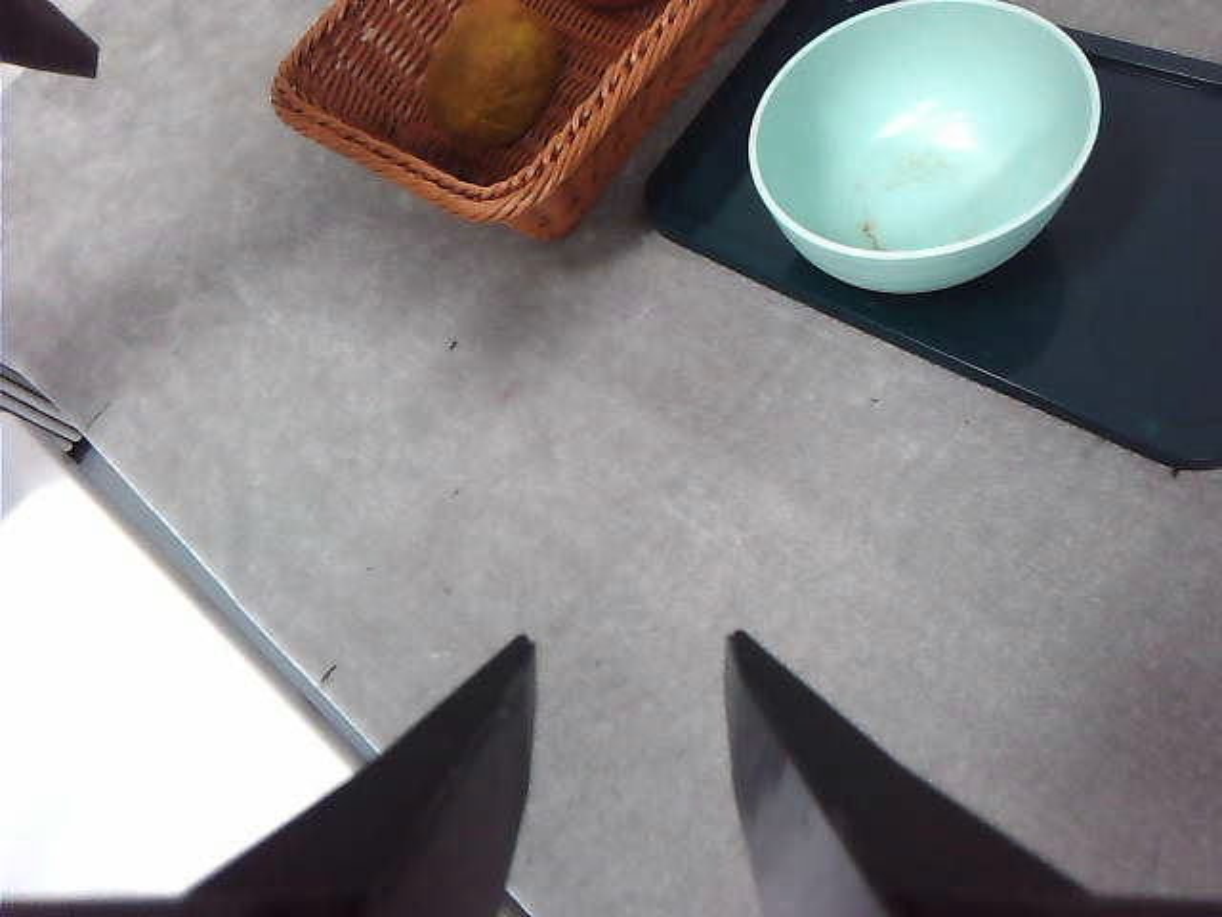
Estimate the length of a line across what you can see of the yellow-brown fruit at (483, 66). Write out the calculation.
Actual size ≈ 5.7 cm
Edge pixels: (437, 43), (548, 99)
Size in pixels = √((548 − 437)² + (99 − 43)²) = 124 px
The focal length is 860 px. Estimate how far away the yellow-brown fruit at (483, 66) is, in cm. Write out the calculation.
Depth = focal length × actual size / size in pixels = 860 × 5.7 / 124 = 39.5 cm
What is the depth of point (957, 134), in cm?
36.3
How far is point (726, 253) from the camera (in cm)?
38.3
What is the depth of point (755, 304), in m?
0.37
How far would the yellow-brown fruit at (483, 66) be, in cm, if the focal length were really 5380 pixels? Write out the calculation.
Depth = focal length × actual size / size in pixels = 5380 × 5.7 / 124 = 247.3 cm
